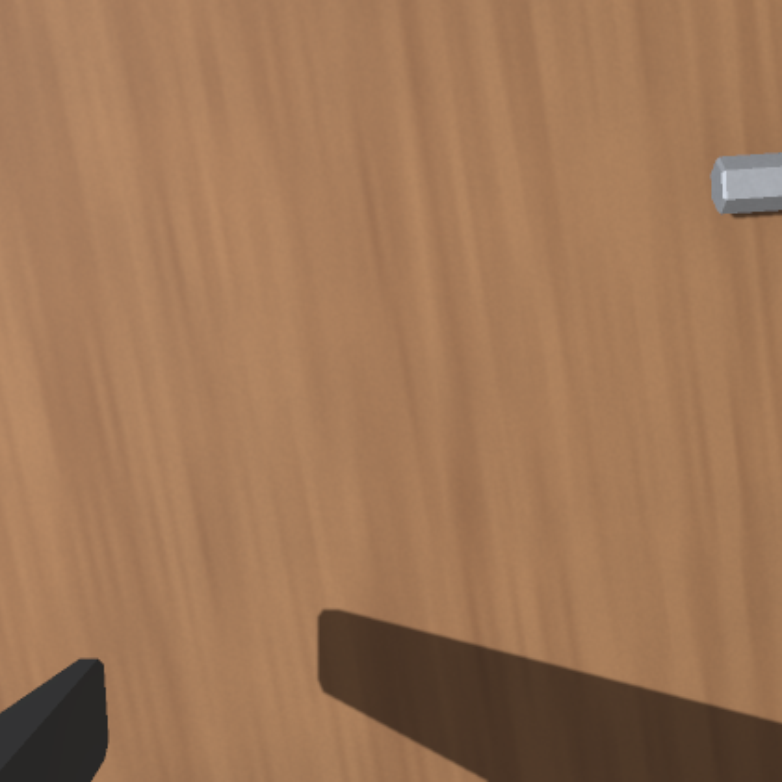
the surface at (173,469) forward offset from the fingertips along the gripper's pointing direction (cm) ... 3.1
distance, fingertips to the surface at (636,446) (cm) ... 4.7
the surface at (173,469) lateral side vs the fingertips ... left
